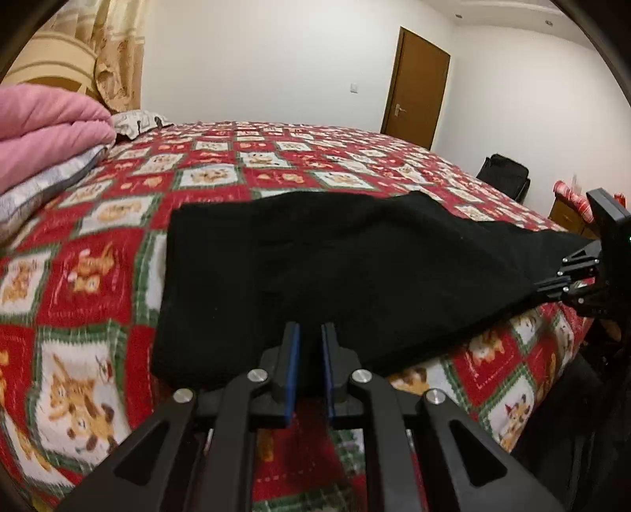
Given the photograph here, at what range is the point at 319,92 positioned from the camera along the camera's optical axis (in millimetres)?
1909

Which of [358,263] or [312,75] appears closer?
[358,263]

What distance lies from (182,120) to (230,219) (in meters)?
2.23

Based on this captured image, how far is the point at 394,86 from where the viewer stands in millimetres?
2006

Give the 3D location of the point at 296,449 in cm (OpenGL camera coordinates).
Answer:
(-0.5, -8.2, -8.7)

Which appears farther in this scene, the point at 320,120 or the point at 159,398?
the point at 320,120

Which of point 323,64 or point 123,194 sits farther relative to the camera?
point 323,64

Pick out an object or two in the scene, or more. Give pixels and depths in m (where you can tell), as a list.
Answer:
- black bag (505, 173): 1.716 m
- brown door (418, 87): 2.054 m
- low cabinet (568, 213)
- folded pink blanket (47, 122)

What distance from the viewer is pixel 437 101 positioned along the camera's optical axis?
2222 mm

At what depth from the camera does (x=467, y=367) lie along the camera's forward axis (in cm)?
13.0

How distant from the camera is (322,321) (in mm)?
119

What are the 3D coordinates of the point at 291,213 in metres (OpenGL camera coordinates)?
(-0.011, 0.037, -0.159)

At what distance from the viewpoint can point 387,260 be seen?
15.1cm

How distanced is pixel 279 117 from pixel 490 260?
232.4cm

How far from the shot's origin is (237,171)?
12.16 inches

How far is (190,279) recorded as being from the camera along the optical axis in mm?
117

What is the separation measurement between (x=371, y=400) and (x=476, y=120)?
3265 mm

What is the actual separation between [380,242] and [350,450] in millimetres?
130
